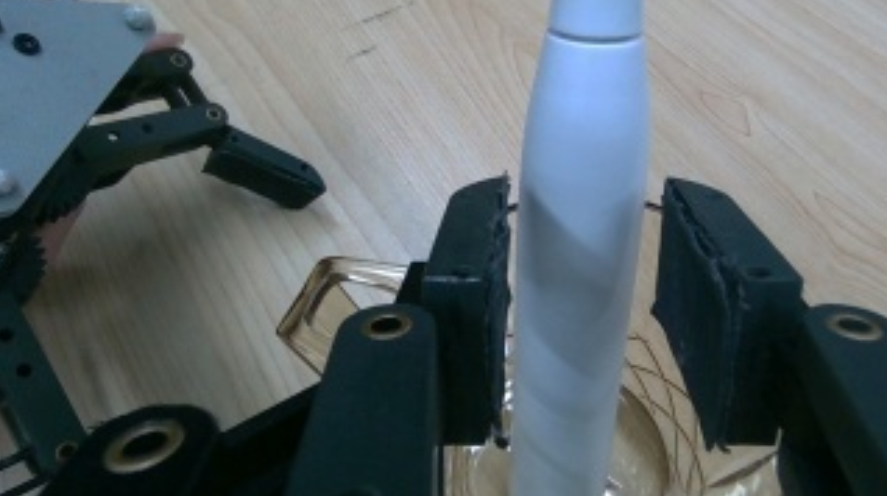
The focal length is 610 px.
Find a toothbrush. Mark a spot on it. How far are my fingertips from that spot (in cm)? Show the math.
Where the fingertips would meet: at (582, 224), depth ≈ 11.2 cm
Toothbrush: at (581, 176), depth ≈ 9.0 cm
Forward = object depth − fingertip depth = 9.0 − 11.2 = -2.2 cm
Right of the fingertips ≈ -0.2 cm
Down from the fingertips ≈ -0.8 cm
Straight-line distance = √(forward² + right² + down²) = √((-2.2)² + (-0.2)² + (-0.8)²) = 2.3 cm
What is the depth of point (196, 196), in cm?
25.4
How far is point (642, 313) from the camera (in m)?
0.222
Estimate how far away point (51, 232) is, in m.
0.188
